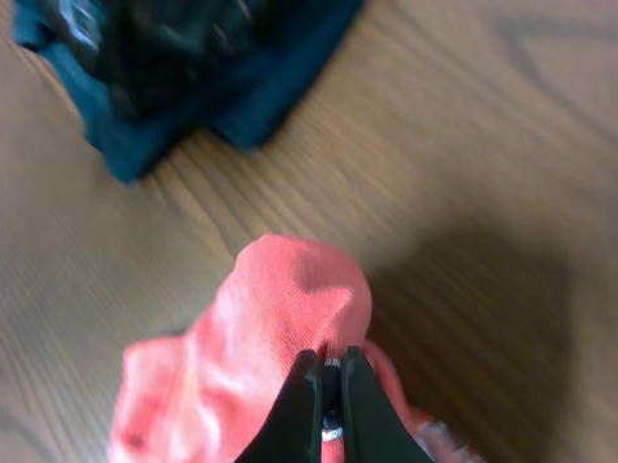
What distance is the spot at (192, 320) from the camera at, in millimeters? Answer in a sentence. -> The distance from the camera to the spot at (192, 320) is 296 millimetres.
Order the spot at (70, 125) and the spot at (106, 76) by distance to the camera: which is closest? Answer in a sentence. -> Between the spot at (70, 125) and the spot at (106, 76), the one more in the foreground is the spot at (106, 76).
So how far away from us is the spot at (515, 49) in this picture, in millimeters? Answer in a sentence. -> The spot at (515, 49) appears at a camera distance of 273 millimetres.
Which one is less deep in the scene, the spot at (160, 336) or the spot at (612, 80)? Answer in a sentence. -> The nearer to the camera, of the spot at (160, 336) and the spot at (612, 80), is the spot at (612, 80).
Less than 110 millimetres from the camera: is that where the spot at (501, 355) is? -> no
